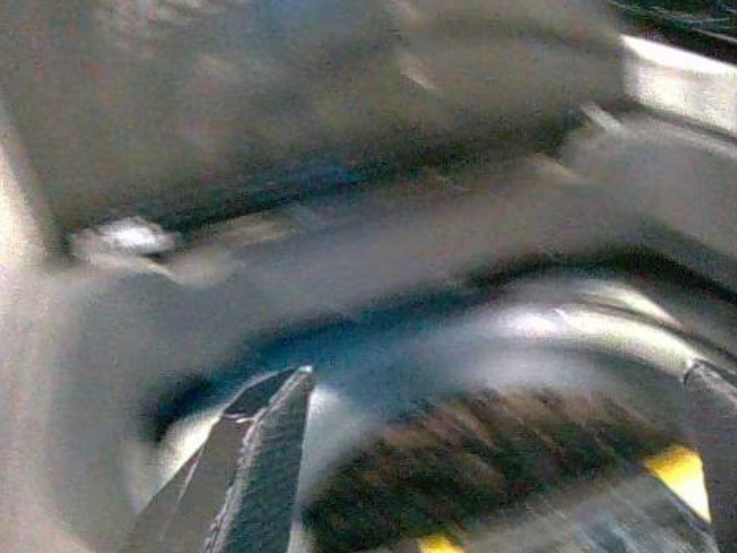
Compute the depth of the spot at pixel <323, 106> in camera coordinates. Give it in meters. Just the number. 0.426
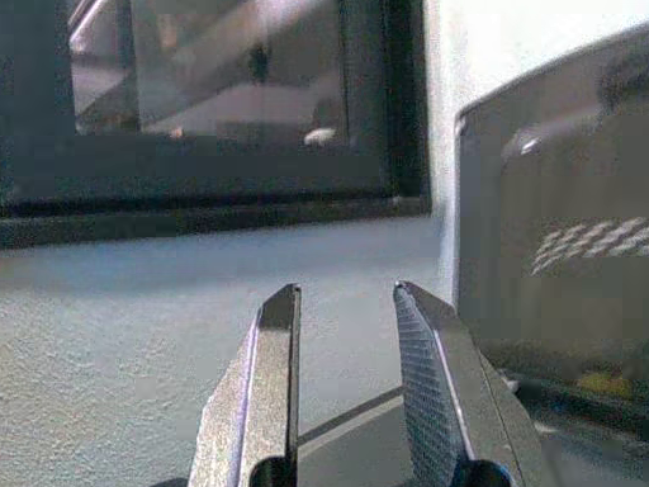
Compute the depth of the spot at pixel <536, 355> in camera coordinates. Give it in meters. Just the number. 0.460
